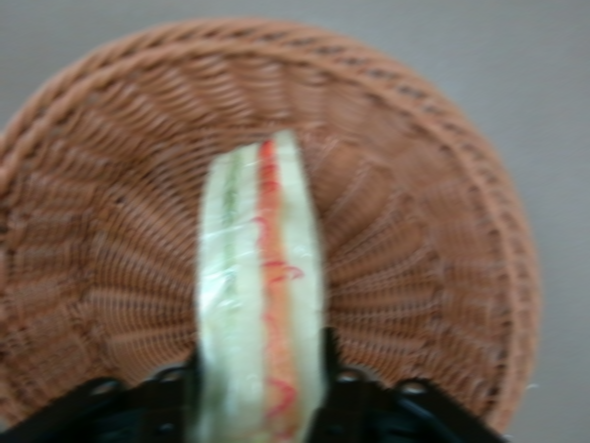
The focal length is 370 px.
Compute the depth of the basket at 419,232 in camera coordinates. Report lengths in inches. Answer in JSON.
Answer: {"result_in": 8.3}
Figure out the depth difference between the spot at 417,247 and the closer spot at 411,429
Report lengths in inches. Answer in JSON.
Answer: {"result_in": 4.6}
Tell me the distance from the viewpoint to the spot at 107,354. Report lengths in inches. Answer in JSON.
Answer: {"result_in": 9.4}
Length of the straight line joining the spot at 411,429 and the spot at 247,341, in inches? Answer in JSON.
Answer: {"result_in": 2.5}
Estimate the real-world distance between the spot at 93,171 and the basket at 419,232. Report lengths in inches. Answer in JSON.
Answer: {"result_in": 7.4}
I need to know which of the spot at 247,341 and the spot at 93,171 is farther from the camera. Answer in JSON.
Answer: {"result": "spot at 93,171"}
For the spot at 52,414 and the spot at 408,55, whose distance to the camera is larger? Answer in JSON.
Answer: {"result": "spot at 408,55"}
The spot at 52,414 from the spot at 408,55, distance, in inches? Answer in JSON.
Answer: {"result_in": 8.7}
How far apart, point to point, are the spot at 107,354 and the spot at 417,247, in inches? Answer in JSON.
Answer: {"result_in": 8.2}
